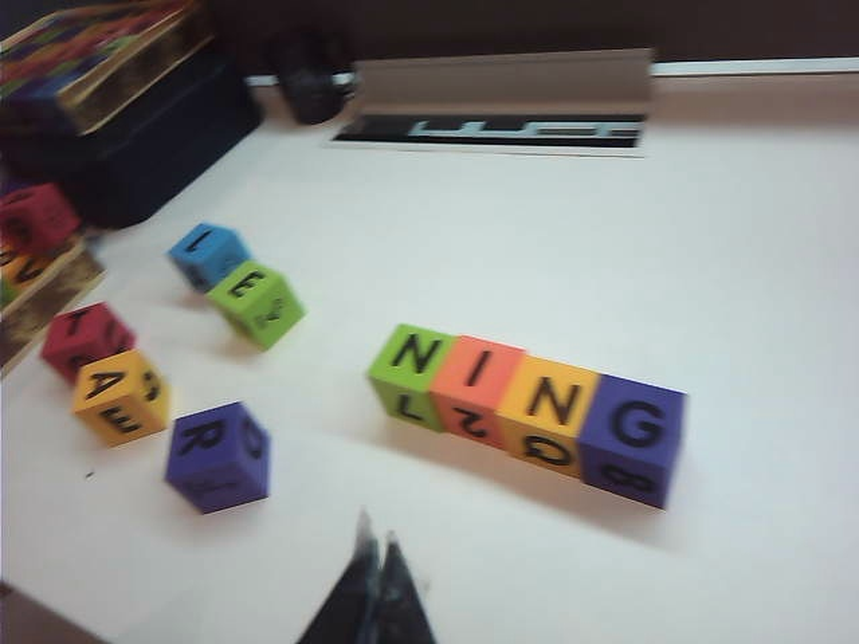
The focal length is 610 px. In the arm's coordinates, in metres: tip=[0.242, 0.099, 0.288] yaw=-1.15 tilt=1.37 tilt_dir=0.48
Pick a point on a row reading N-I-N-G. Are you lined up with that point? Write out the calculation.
Row reading N-I-N-G: at (528, 395)
Going straight down, the gripper lands: below the picture
Offset right in the picture ≈ 0.012 m
Offset up in the picture ≈ 0.201 m
Picture right, in the arm's axes = (cos(yaw), sin(yaw)) = (cos(-1.15), sin(-1.15)) = (0.408, -0.913)
Picture up, in the arm's axes = (-sin(yaw), cos(yaw)) = (0.913, 0.408)
Move = offset right × picture right + offset up × picture up = 0.012 × (0.408, -0.913) + 0.201 × (0.913, 0.408) = (0.188, 0.071) m
Target = tip + move = (0.242, 0.099) + (0.188, 0.071) = (0.430, 0.170) m
Distance to move = √(0.188² + 0.071²) = 0.201 m
Lined up (within 0.02 m)? 0.201 ≥ 0.02, so no
